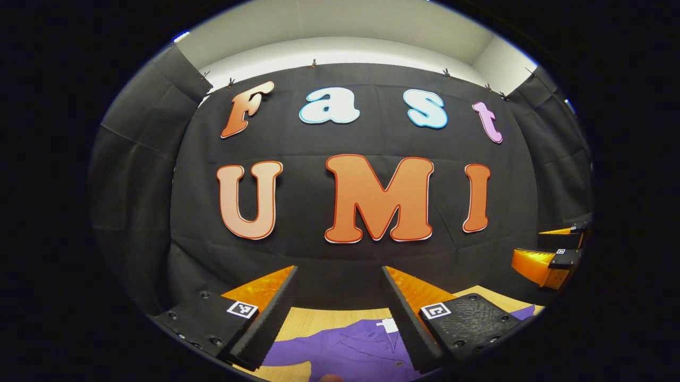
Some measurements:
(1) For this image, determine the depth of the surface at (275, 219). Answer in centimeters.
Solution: 57.3 centimeters.
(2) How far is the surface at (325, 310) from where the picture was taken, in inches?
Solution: 23.8 inches.
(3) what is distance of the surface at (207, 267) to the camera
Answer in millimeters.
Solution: 561 millimeters.
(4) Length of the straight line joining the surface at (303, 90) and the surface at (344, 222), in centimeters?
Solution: 68.6 centimeters.
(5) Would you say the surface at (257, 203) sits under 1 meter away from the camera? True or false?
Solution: True.
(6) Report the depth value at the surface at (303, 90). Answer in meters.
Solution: 0.638 meters.
